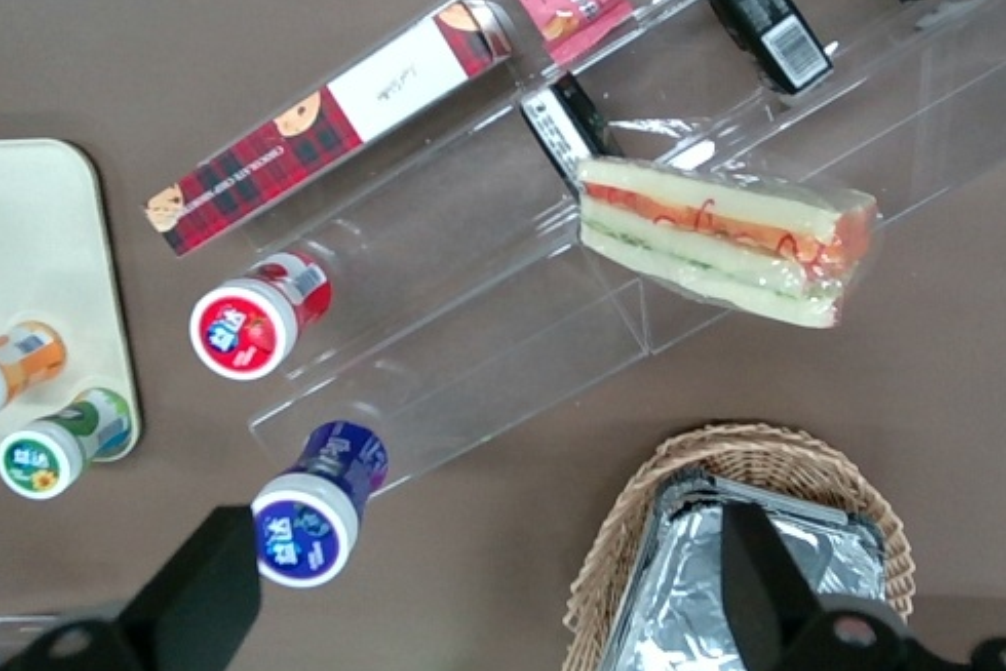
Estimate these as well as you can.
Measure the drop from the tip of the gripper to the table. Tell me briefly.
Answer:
To bring its tips level with the table, the hand must descend 42.7cm.
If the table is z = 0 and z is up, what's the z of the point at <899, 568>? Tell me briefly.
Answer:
The point at <899, 568> is 7.4cm above the table.
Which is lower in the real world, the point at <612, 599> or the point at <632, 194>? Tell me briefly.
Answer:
The one that's lower is the point at <612, 599>.
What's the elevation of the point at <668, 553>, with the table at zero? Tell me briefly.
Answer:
Relative to the table, the height of the point at <668, 553> is 8.5cm.
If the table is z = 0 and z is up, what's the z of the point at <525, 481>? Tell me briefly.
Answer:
Relative to the table, the height of the point at <525, 481> is 0.0cm.
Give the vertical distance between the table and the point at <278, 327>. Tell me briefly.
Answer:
Measured up from the table, the point at <278, 327> is at 17.0cm.
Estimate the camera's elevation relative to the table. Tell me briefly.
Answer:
The lens's height over the table is 56.4cm.
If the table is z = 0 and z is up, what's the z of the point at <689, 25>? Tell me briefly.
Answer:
Relative to the table, the height of the point at <689, 25> is 0.0cm.
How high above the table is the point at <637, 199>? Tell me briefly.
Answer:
The point at <637, 199> is 18.6cm above the table.
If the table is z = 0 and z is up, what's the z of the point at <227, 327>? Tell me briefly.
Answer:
Measured up from the table, the point at <227, 327> is at 17.3cm.
